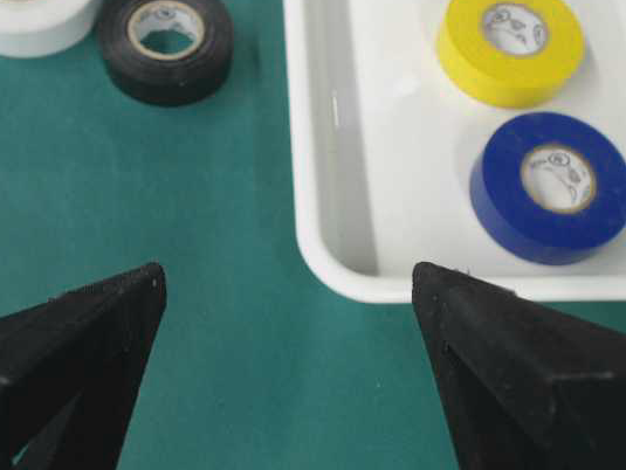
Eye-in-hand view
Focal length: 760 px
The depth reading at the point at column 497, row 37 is 41 centimeters.
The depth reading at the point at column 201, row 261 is 34 centimeters.
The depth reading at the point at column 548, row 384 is 9 centimeters.
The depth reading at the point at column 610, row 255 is 37 centimeters.
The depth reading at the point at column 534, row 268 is 36 centimeters.
